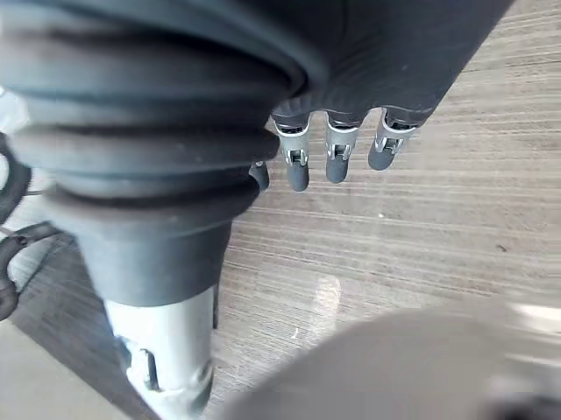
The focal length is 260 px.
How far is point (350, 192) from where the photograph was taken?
0.579m

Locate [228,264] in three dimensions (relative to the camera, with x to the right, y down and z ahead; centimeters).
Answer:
(-12.0, 11.5, 69.5)

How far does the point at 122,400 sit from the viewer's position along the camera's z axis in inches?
29.60

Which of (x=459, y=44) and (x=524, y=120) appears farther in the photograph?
(x=524, y=120)

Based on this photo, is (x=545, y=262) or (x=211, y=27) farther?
(x=545, y=262)

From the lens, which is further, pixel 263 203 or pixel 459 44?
pixel 263 203

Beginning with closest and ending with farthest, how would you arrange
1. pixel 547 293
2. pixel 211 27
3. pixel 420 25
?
pixel 211 27 → pixel 420 25 → pixel 547 293

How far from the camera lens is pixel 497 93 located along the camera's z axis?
486 millimetres

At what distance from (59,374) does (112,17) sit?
123.2 centimetres

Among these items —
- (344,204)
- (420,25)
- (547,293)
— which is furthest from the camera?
(344,204)

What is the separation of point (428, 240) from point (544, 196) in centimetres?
18.5

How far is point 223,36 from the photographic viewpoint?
0.047 metres

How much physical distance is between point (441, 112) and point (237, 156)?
2.005 feet

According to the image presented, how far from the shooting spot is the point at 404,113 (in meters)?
0.116

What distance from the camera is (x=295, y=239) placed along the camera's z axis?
618mm

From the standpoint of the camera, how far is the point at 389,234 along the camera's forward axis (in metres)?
0.524

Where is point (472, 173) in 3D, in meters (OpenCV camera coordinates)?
(0.359, -0.086, 0.480)

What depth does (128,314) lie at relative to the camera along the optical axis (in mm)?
72

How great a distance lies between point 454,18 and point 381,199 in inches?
20.12

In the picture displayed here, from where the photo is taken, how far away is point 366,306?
20.35 inches

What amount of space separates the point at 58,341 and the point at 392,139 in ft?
4.155

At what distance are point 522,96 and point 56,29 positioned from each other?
669 millimetres

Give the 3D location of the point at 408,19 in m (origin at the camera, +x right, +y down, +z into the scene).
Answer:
(0.034, -0.050, 0.066)
